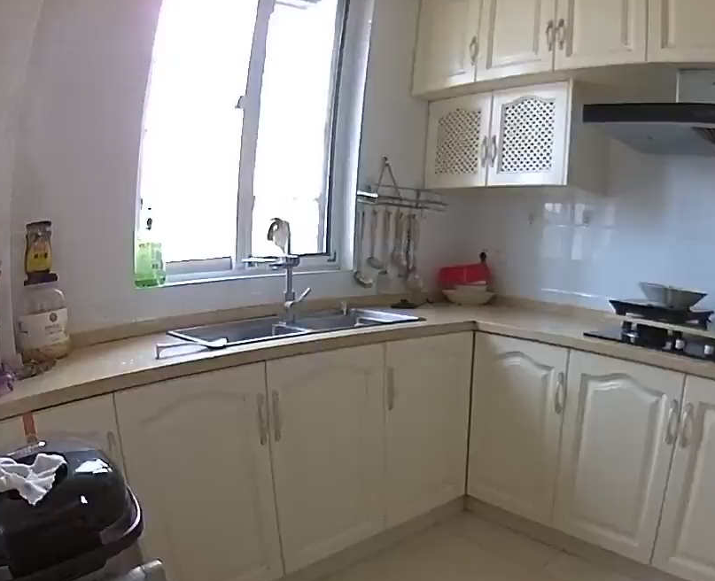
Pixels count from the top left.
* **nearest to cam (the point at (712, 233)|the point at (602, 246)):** the point at (712, 233)
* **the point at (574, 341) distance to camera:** 1.91 metres
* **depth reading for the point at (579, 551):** 1.87 metres
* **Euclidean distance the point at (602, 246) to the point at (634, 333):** 0.63 metres
